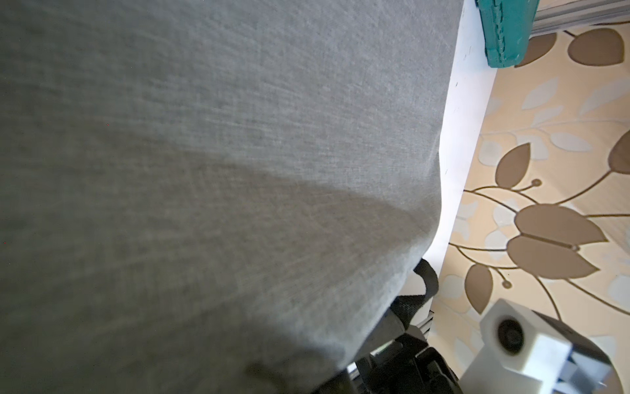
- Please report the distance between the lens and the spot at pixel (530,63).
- 54 centimetres
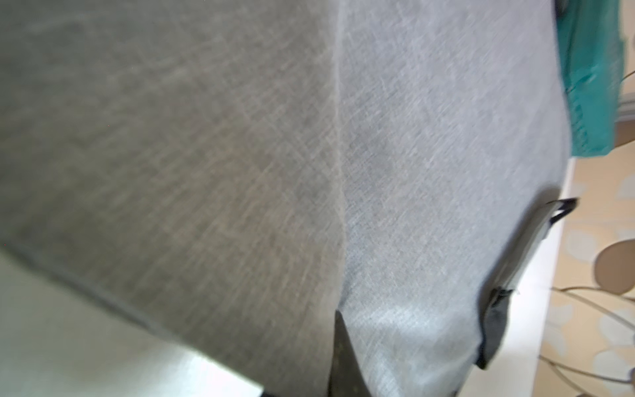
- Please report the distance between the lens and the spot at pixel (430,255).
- 14 centimetres
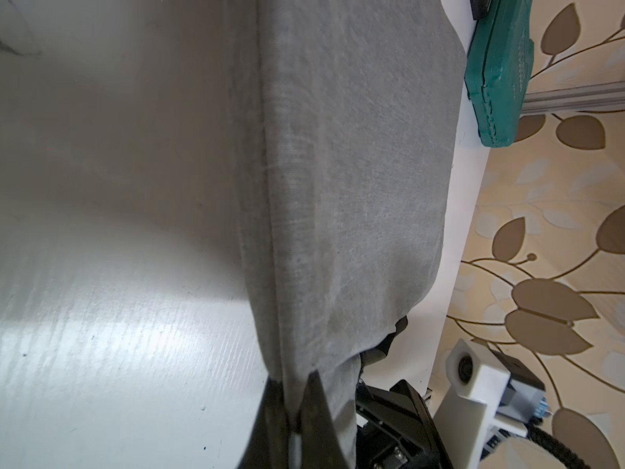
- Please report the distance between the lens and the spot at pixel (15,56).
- 9 centimetres
